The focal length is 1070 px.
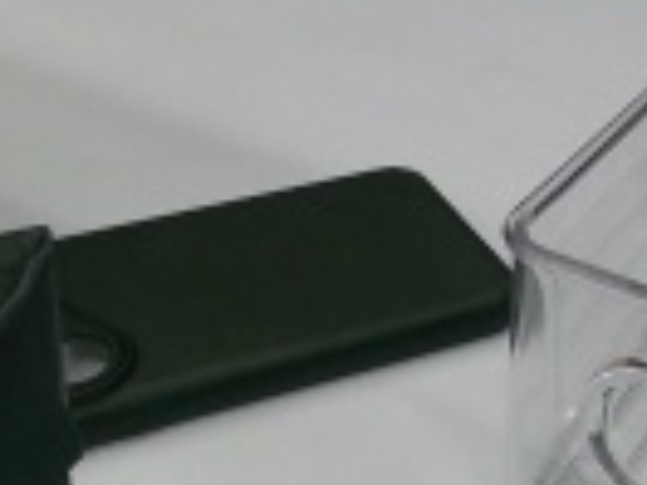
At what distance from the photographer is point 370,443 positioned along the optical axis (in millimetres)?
241

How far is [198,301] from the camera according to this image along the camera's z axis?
0.895ft

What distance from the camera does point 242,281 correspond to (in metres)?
0.28

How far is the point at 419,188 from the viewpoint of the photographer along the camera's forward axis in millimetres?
315

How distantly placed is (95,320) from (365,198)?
0.09m

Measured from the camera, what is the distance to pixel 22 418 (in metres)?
0.08

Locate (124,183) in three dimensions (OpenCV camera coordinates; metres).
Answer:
(-0.063, -0.019, 0.345)

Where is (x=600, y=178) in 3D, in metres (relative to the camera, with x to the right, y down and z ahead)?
(0.054, -0.012, 0.205)

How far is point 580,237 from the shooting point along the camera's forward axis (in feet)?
0.68

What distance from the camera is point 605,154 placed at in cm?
20.2

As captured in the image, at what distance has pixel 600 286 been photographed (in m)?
0.17

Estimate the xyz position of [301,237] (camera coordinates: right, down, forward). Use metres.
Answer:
(-0.006, -0.001, 0.295)

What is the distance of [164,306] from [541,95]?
179mm

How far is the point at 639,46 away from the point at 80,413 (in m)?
0.28

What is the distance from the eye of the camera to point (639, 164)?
221 mm
